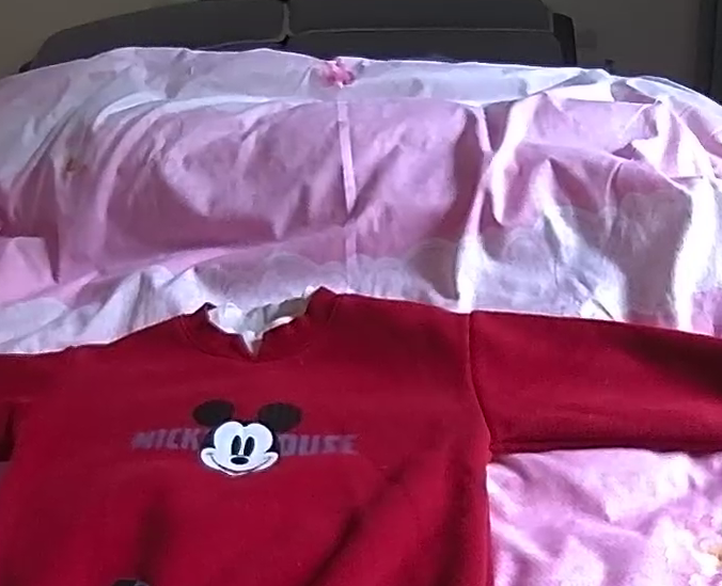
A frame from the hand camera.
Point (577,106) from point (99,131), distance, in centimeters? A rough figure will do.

58 cm

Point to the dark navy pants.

I can't spot any dark navy pants.

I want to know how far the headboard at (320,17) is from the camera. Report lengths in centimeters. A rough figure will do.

206 cm

